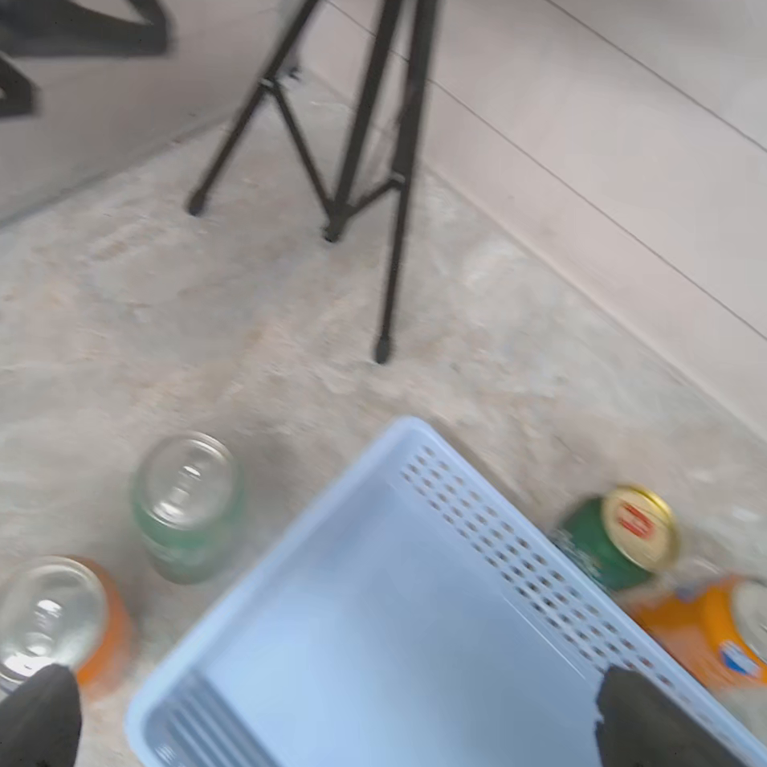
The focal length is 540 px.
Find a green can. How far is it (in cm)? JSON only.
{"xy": [185, 490], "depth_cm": 30.3}
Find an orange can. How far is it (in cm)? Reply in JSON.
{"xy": [726, 624], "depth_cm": 33.5}
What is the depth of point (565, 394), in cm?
54.1
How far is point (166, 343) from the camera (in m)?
0.48
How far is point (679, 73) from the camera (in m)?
0.45
